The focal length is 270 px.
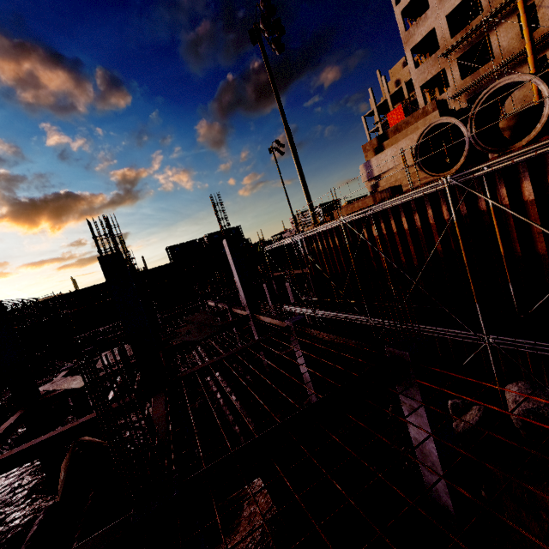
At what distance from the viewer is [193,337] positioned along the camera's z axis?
13258 mm

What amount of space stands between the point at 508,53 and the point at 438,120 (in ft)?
84.1

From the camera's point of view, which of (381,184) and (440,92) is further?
(440,92)

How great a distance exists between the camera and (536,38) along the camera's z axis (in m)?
21.6

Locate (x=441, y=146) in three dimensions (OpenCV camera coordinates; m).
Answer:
(5.73, -4.41, 9.43)

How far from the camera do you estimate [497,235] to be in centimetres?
713

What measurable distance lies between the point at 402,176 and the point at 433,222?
5293 millimetres

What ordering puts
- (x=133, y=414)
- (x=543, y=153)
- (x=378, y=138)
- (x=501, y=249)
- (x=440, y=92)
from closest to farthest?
(x=543, y=153) < (x=501, y=249) < (x=378, y=138) < (x=133, y=414) < (x=440, y=92)

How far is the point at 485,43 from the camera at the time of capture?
87.3 ft

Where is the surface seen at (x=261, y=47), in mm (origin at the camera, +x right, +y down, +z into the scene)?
(-726, -12386, 14984)

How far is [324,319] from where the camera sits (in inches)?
662

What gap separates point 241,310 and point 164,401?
949 cm

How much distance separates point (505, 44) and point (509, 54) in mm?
960

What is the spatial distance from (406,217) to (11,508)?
721 inches

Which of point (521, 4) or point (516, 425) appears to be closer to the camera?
point (516, 425)

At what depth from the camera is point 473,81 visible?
26047 mm

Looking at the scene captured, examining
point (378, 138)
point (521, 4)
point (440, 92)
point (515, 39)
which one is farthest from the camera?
point (440, 92)

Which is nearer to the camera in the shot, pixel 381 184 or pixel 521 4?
pixel 381 184

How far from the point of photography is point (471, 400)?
3.97 meters

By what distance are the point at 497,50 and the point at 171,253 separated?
143ft

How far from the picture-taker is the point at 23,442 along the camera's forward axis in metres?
14.3

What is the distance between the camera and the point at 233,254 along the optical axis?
46.9 feet

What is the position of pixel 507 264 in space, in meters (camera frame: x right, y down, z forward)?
(6.07, -0.26, 7.15)
